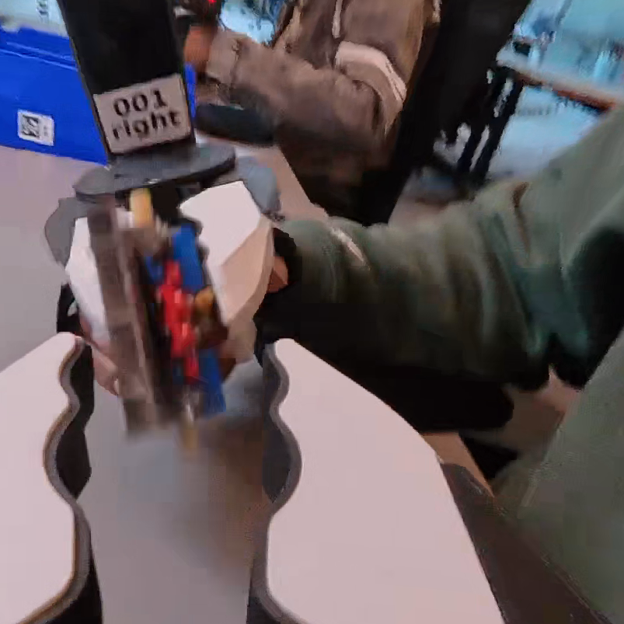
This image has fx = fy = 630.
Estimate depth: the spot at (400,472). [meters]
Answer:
0.093 m
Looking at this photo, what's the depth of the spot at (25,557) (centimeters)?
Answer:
6.7 cm
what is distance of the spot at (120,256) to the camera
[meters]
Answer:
0.151 m
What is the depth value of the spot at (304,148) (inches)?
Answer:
41.8 in
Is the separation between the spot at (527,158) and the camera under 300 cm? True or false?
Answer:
false
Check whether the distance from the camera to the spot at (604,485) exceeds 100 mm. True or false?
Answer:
true
